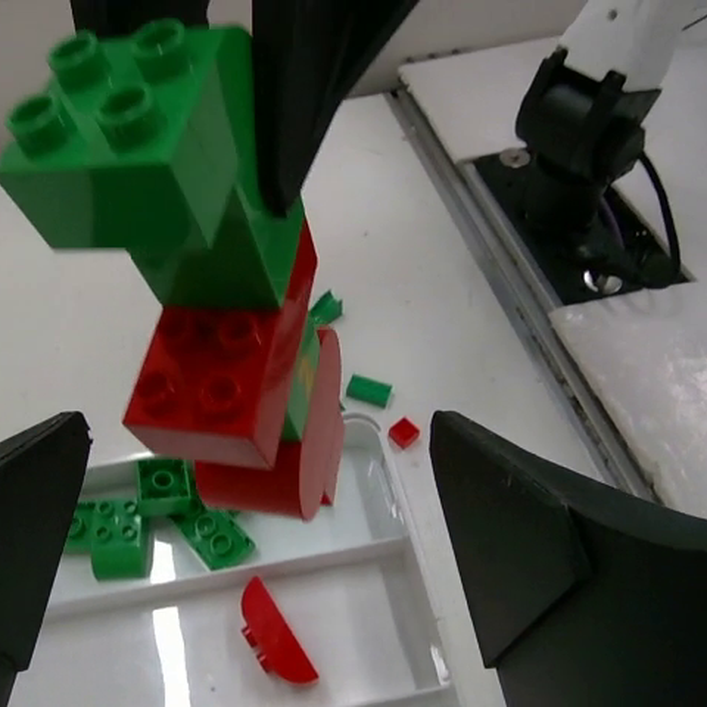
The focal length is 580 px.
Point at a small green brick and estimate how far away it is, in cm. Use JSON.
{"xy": [215, 536], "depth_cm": 37.0}
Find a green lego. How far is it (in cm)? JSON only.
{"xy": [120, 544], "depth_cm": 36.0}
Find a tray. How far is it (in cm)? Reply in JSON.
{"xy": [156, 639], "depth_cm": 34.6}
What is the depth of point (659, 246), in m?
0.503
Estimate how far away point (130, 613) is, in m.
0.355
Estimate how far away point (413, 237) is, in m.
0.535
